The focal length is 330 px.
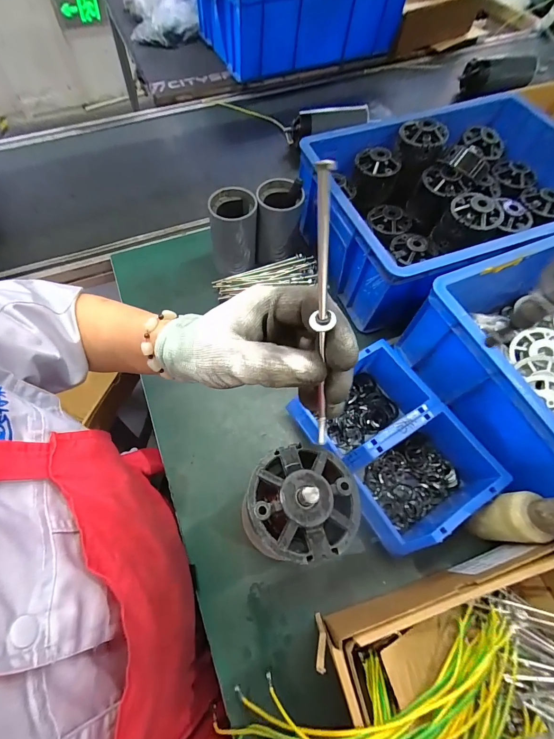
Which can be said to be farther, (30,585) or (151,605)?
(151,605)

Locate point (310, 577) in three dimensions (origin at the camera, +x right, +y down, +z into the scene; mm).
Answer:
(32, 242, 404)

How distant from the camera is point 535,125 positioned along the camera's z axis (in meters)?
0.61

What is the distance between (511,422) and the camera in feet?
1.35

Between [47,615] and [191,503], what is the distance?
0.25 meters

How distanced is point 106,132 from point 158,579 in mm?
1043

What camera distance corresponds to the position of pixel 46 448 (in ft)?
0.69

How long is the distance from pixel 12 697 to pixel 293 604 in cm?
30.2

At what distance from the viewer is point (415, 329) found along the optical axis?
504 mm

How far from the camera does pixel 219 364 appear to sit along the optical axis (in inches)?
7.86

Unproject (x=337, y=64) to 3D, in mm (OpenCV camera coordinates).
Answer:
(160, -883, 970)

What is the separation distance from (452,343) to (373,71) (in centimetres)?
104.1

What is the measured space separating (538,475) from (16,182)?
3.614 ft

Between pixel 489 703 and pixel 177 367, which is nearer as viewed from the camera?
pixel 177 367

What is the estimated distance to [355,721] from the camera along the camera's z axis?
28.9cm

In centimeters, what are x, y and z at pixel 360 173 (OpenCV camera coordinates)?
(13.1, -33.3, 57.7)

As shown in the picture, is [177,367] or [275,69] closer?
[177,367]

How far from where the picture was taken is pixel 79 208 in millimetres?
699

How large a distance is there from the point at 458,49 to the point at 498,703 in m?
1.52

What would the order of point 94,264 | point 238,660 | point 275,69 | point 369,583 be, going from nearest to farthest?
point 238,660 < point 369,583 < point 94,264 < point 275,69

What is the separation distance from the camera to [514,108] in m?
0.62

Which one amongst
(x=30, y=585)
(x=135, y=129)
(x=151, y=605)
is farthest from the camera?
(x=135, y=129)

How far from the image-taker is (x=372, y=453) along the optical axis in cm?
40.6
